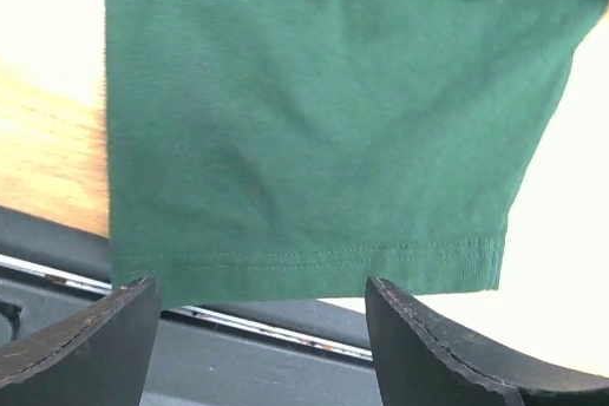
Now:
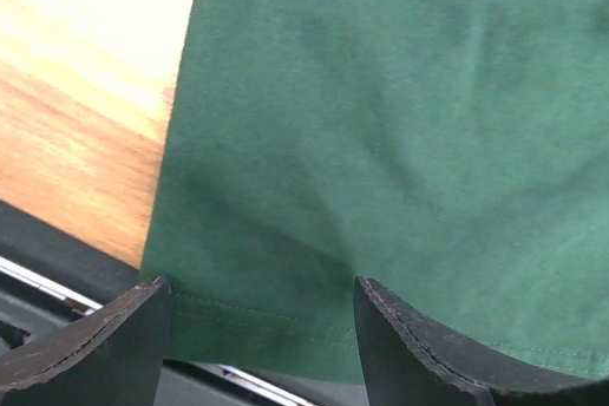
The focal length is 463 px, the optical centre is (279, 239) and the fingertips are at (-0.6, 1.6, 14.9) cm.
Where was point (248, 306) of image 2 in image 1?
[200, 251]
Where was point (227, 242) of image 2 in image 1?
[172, 201]
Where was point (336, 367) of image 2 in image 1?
[281, 288]
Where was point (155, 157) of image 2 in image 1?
[98, 141]
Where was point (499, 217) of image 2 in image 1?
[386, 143]
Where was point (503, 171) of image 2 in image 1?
[381, 106]
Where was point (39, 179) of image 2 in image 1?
[4, 175]
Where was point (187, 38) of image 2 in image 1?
[106, 38]
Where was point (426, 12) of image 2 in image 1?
out of view
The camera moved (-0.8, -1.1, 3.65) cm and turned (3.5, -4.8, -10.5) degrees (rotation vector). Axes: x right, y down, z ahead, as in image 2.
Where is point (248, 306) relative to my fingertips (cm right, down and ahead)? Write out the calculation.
Match in image 1: (200, 251)
Lens distortion: small
With the camera's turn undone = (200, 251) rotated by (-3.5, 4.8, 10.5) degrees = (236, 268)
Shift in y = 268 - 306 = -38 px
Pixels from centre = 268 - 239 = 29 px
Depth = (focal length × move down - pixels from centre × move ahead) / shift = (463 × (-1.1) - 29 × 3.65) / (-38) = (-509.3 - 105.85) / (-38) = -615.15 / (-38) = 16.2 cm
Right of the camera = (x - centre x) × depth / focal length = (248 - 279) × 16.2 / 463 = -1.1 cm
Down from the camera = (y - centre y) × depth / focal length = (306 - 239) × 16.2 / 463 = 2.3 cm
Offset = (right, down, depth) - fingertips = (-1.1, 2.3, 16.2) - (-0.6, 1.6, 14.9) = (-0.5, 0.7, 1.3) cm
Is that point where the fingertips would close? maybe
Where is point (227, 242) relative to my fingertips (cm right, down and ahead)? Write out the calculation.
Match in image 1: (172, 201)
Lens distortion: small
With the camera's turn undone = (172, 201) rotated by (-3.5, 4.8, 10.5) degrees = (218, 215)
Shift in y = 215 - 242 = -27 px
Pixels from centre = 215 - 239 = -24 px
Depth = (focal length × move down - pixels from centre × move ahead) / shift = (463 × (-1.1) - (-24) × 3.65) / (-27) = (-509.3 - (-87.6)) / (-27) = -421.7 / (-27) = 15.6 cm
Right of the camera = (x - centre x) × depth / focal length = (227 - 279) × 15.6 / 463 = -1.8 cm
Down from the camera = (y - centre y) × depth / focal length = (242 - 239) × 15.6 / 463 = 0.1 cm
Offset = (right, down, depth) - fingertips = (-1.8, 0.1, 15.6) - (-0.6, 1.6, 14.9) = (-1.2, -1.5, 0.7) cm
Is that point where the fingertips would close? no
